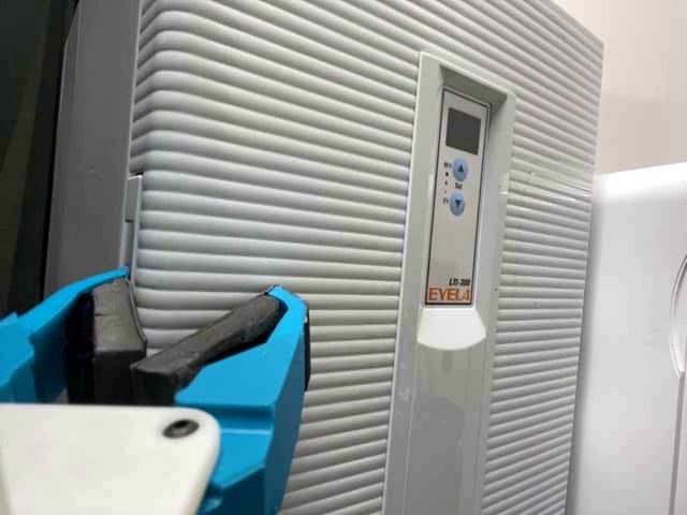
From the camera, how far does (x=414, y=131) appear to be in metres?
0.231

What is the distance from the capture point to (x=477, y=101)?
260mm

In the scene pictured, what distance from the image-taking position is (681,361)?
11.52 inches

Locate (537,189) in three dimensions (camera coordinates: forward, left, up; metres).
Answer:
(0.298, -0.121, 0.040)

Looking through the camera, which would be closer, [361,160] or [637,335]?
[361,160]

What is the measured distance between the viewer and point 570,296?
0.328 m

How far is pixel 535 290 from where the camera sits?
304 mm

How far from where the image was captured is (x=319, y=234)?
7.99 inches

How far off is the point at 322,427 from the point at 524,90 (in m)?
0.216

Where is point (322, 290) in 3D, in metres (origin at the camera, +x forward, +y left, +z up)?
(0.206, 0.007, -0.016)

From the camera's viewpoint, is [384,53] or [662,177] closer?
[384,53]

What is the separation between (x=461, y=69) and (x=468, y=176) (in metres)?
0.055

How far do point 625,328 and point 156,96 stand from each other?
0.313m

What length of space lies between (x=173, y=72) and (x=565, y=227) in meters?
0.260

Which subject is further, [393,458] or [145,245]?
[393,458]

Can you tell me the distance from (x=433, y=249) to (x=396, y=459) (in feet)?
0.348

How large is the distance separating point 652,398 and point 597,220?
0.121 metres

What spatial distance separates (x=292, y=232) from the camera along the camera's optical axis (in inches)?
7.67

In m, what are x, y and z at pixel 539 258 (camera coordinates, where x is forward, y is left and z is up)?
(0.305, -0.125, -0.003)

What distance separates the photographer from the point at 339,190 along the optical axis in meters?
0.207

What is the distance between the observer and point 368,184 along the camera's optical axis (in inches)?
8.52
